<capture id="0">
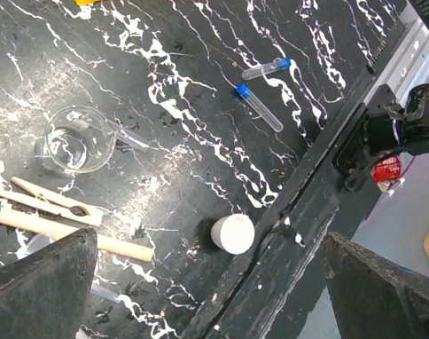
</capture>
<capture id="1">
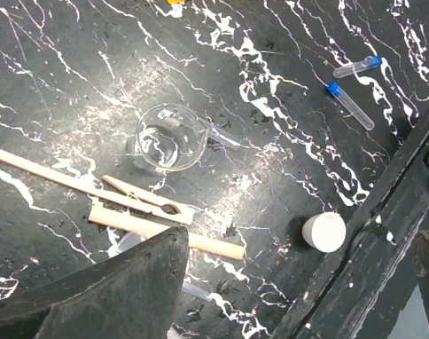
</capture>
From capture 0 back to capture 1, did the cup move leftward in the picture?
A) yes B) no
B
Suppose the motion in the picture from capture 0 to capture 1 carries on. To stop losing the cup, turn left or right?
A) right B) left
A
